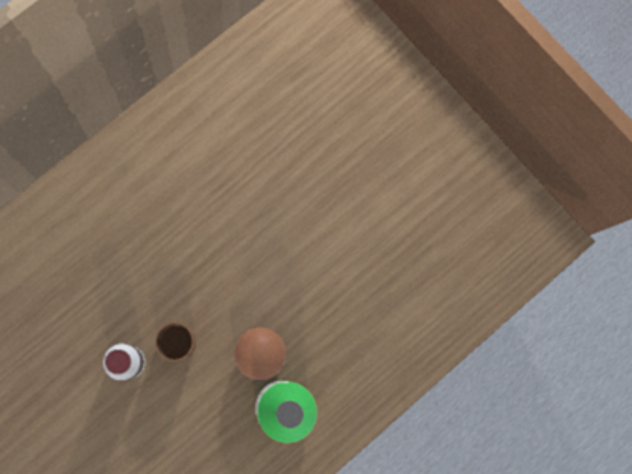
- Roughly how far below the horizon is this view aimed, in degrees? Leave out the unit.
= 80
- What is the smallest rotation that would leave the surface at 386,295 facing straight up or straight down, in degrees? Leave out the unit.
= 0
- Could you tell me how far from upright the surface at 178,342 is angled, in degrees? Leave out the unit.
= 90
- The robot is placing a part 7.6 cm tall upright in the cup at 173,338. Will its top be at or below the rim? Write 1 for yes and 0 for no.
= 0
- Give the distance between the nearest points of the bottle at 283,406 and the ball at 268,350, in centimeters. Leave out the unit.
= 0.7
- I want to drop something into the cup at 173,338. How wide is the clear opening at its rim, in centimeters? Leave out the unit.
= 4.5
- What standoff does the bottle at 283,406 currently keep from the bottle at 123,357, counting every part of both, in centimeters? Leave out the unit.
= 15.3
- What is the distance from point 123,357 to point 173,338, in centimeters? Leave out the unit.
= 11.8
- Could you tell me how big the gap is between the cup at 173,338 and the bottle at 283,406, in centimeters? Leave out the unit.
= 10.2
